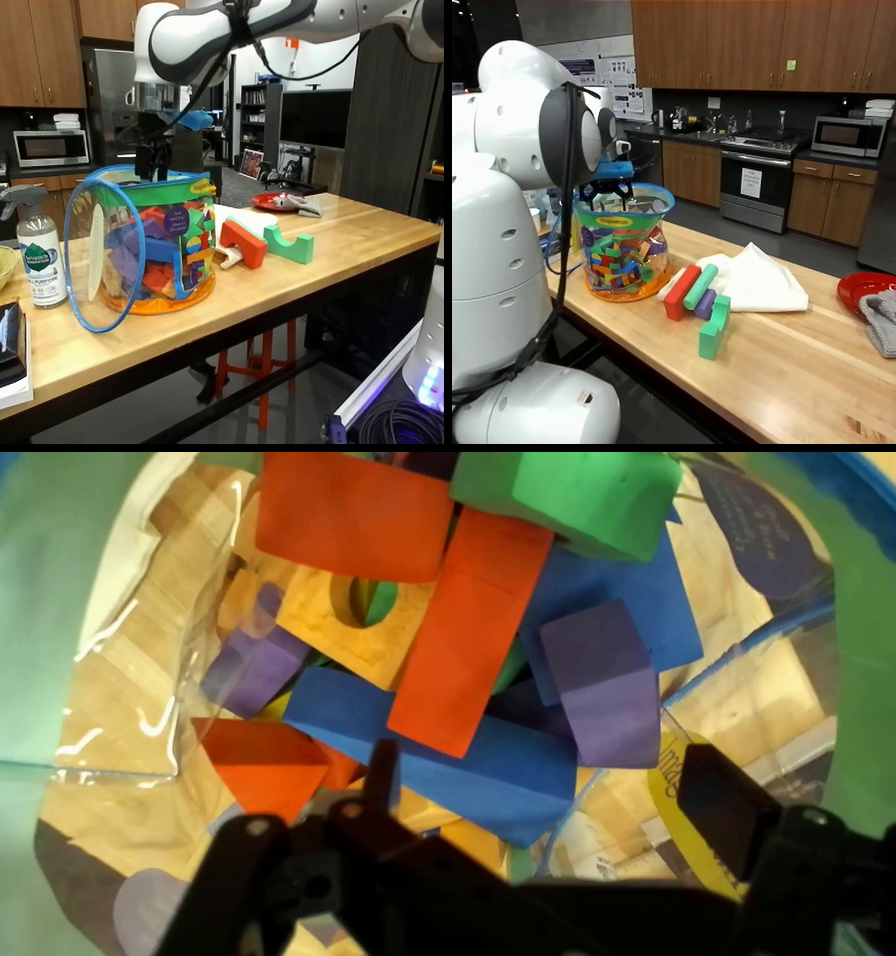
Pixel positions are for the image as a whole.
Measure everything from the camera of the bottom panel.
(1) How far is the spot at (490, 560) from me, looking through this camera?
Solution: 19.8 centimetres
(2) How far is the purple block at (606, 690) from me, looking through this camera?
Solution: 20.3 centimetres
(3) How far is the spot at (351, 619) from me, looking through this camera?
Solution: 25.6 centimetres
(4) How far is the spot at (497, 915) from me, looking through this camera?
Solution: 7.7 centimetres
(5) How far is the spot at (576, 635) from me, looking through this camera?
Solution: 21.3 centimetres
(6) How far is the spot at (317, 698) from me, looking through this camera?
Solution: 25.1 centimetres
